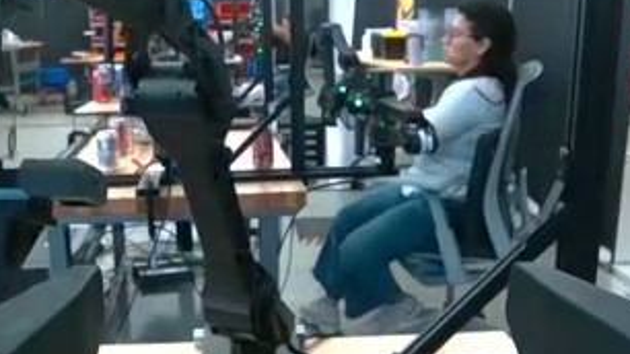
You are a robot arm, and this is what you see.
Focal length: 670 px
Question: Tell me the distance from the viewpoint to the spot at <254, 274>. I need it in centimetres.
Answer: Around 71 cm

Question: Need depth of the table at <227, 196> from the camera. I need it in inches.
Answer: Around 25 in

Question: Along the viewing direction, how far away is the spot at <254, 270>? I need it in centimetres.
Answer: Around 70 cm

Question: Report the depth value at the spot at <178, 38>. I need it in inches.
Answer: Around 22 in

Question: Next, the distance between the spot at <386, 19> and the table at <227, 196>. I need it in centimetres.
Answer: Around 467 cm

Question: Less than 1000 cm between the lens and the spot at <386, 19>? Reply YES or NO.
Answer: YES

